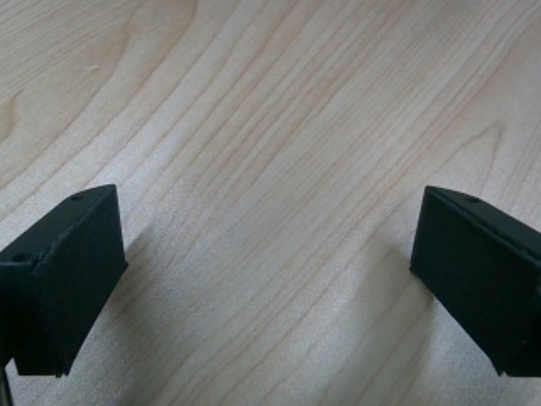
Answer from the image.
Range to pixel x=316, y=332? 96 millimetres, roughly.
Depth of pixel x=61, y=97 from the viewer? 122 millimetres.
distance from camera to pixel x=48, y=325? About 59 millimetres.
Order pixel x=139, y=227 and pixel x=254, y=21 by distance to the camera: which is closest? The closer one is pixel x=139, y=227.
Compute the depth of pixel x=207, y=364 in camera coordinates. It's about 90 millimetres away.
Distance of pixel x=188, y=149 from the lens? Approximately 117 millimetres.
Tell me how far it is between pixel x=188, y=149 and pixel x=139, y=227. Best guess: 30 millimetres.
